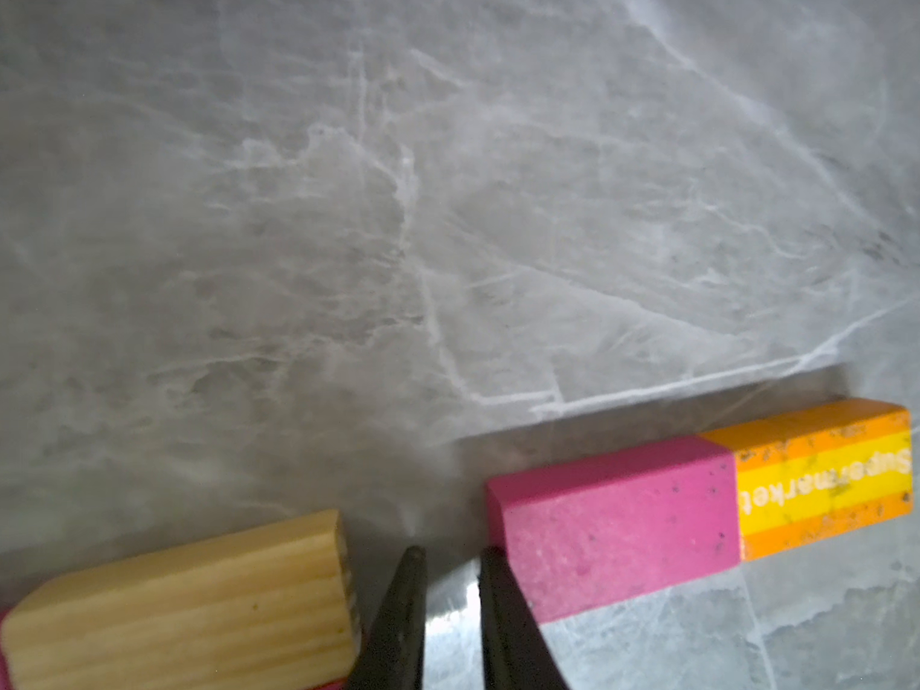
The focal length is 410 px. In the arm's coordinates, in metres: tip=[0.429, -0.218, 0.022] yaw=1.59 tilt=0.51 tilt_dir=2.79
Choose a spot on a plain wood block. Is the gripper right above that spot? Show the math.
Plain wood block: pixel (182, 612)
Going straight down, the gripper lands at: (446, 558)
Gap right in the picture ≈ -0.054 m
Gap up in the picture ≈ 0.002 m
Picture right, in the arm's axes = (cos(yaw), sin(yaw)) = (cos(1.59), sin(1.59)) = (-0.019, 1.000)
Picture up, in the arm's axes = (-sin(yaw), cos(yaw)) = (-1.000, -0.019)
Move = gap right · picture right + gap up · picture up = -0.054 · (-0.019, 1.000) + 0.002 · (-1.000, -0.019) = (-0.001, -0.054) m
Target = tip + move = (0.429, -0.218) + (-0.001, -0.054) = (0.428, -0.272) m
Length of the move = √((-0.001)² + (-0.054)²) = 0.054 m
Lined up (within 0.02 m)? 0.054 ≥ 0.02, so no
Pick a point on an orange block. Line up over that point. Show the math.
Orange block: pixel (821, 481)
Going straight down, the gripper lands at: (446, 558)
Gap right in the picture ≈ 0.096 m
Gap up in the picture ≈ 0.017 m
Picture right, in the arm's axes = (cos(yaw), sin(yaw)) = (cos(1.59), sin(1.59)) = (-0.019, 1.000)
Picture up, in the arm's axes = (-sin(yaw), cos(yaw)) = (-1.000, -0.019)
Move = gap right · picture right + gap up · picture up = 0.096 · (-0.019, 1.000) + 0.017 · (-1.000, -0.019) = (-0.019, 0.096) m
Target = tip + move = (0.429, -0.218) + (-0.019, 0.096) = (0.410, -0.122) m
Length of the move = √((-0.019)² + 0.096²) = 0.098 m
Lined up before moving (within 0.02 m)? 0.098 ≥ 0.02, so no
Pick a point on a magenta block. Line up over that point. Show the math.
Magenta block: pixel (615, 537)
Going straight down, the gripper lands at: (446, 558)
Gap right in the picture ≈ 0.037 m
Gap up in the picture ≈ 0.008 m
Picture right, in the arm's axes = (cos(yaw), sin(yaw)) = (cos(1.59), sin(1.59)) = (-0.019, 1.000)
Picture up, in the arm's axes = (-sin(yaw), cos(yaw)) = (-1.000, -0.019)
Move = gap right · picture right + gap up · picture up = 0.037 · (-0.019, 1.000) + 0.008 · (-1.000, -0.019) = (-0.009, 0.037) m
Target = tip + move = (0.429, -0.218) + (-0.009, 0.037) = (0.420, -0.181) m
Length of the move = √((-0.009)² + 0.037²) = 0.038 m
Lined up before moving (within 0.02 m)? 0.038 ≥ 0.02, so no
